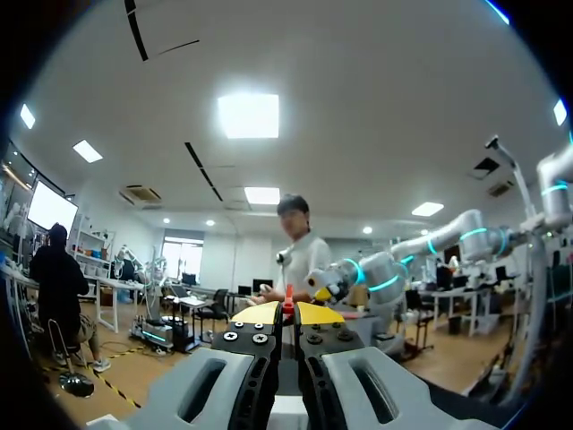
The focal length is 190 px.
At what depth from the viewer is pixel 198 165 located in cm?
244.6

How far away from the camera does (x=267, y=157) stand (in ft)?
7.822

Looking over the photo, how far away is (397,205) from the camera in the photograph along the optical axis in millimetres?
3673

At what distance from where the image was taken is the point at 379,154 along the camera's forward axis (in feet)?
7.268

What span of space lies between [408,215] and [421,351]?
3.384m

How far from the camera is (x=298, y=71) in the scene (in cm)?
121.8

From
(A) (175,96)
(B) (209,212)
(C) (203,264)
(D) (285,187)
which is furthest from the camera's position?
(C) (203,264)

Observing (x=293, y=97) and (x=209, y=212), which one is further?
(x=209, y=212)

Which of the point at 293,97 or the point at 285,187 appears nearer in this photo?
the point at 293,97

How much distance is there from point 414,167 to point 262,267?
13.808 ft

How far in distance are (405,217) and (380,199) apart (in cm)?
154.1

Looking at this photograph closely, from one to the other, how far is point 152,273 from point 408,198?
4.827 metres

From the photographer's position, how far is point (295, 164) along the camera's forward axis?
2529 millimetres

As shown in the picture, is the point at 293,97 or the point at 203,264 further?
the point at 203,264

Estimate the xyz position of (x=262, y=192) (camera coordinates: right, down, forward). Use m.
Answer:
(-0.484, -0.503, 3.237)

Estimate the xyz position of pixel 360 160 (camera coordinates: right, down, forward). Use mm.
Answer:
(949, -825, 2380)

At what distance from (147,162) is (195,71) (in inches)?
72.44

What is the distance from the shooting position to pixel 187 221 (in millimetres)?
4577

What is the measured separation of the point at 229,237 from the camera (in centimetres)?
519.4

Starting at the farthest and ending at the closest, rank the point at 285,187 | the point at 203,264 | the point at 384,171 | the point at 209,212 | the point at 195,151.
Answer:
the point at 203,264
the point at 209,212
the point at 285,187
the point at 384,171
the point at 195,151

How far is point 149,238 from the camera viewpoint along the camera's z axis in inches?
186.72

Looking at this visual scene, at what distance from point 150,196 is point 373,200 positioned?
15.265 feet

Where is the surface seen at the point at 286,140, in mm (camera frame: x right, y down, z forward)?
(-55, -944, 2071)
